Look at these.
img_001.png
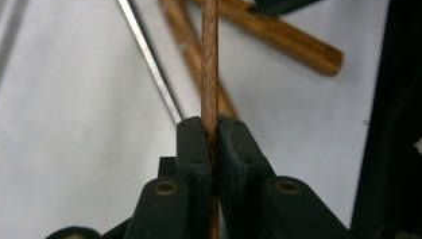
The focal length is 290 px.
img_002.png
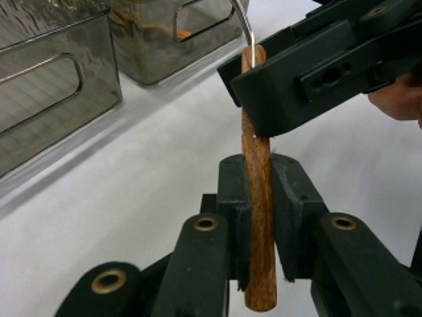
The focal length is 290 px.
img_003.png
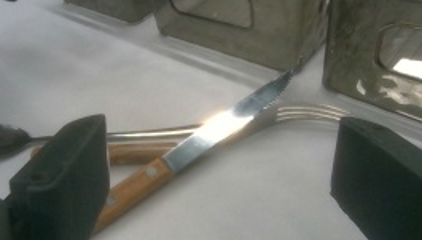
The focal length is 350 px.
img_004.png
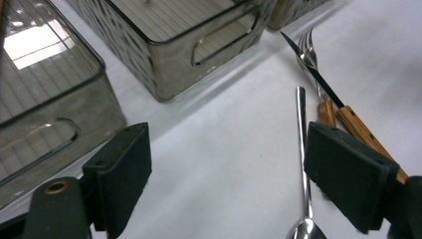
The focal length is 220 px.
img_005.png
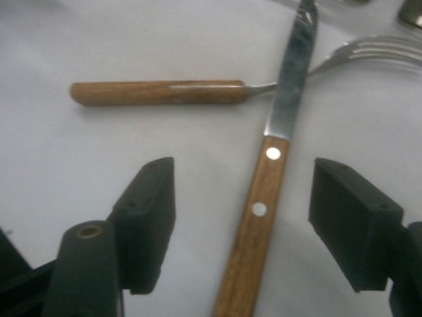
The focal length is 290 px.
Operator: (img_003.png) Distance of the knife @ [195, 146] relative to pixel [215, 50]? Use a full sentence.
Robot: A straight line from pixel [215, 50] to the knife @ [195, 146] would be 123 millimeters long.
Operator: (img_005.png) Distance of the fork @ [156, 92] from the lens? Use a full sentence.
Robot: The camera is separated from the fork @ [156, 92] by 157 millimeters.
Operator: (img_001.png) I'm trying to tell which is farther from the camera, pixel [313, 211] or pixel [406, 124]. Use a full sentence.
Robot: Between pixel [313, 211] and pixel [406, 124], the object deeper in the scene is pixel [406, 124].
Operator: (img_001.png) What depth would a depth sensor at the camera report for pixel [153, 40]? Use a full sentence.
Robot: The distance between the camera and pixel [153, 40] comes out to 174 millimeters.
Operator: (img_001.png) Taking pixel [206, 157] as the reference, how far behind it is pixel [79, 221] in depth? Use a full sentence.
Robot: From the viewpoint, pixel [79, 221] is farther than pixel [206, 157] by approximately 70 millimeters.
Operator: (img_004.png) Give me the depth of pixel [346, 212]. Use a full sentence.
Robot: Pixel [346, 212] sits 76 millimeters from the camera.
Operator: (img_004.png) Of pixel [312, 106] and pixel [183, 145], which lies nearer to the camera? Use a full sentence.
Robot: For pixel [312, 106] versus pixel [183, 145], closer to the camera is pixel [183, 145].
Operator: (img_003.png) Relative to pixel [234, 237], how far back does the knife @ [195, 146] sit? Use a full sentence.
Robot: Measured from the camera, the knife @ [195, 146] sits behind pixel [234, 237] by 28 millimeters.
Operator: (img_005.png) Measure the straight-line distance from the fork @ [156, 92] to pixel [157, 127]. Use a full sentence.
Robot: Pixel [157, 127] lies at a distance from the fork @ [156, 92] of about 19 millimeters.
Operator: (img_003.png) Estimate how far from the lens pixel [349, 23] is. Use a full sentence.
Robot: Along the camera's viewing axis, pixel [349, 23] is 204 millimeters out.
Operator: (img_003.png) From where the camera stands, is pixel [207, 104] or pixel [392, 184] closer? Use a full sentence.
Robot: Of pixel [207, 104] and pixel [392, 184], the shallower in depth is pixel [392, 184].
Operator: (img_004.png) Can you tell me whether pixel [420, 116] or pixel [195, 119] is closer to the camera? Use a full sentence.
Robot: Of pixel [420, 116] and pixel [195, 119], the shallower in depth is pixel [195, 119].
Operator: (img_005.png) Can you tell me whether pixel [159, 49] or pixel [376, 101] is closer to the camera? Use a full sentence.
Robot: When pixel [159, 49] and pixel [376, 101] are compared by distance to the camera, the closer is pixel [376, 101].
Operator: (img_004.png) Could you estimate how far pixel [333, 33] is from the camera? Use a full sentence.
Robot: Pixel [333, 33] appears at a camera distance of 291 millimeters.
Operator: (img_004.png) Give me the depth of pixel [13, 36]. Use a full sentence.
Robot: By my estimate, pixel [13, 36] is 219 millimeters from the camera.
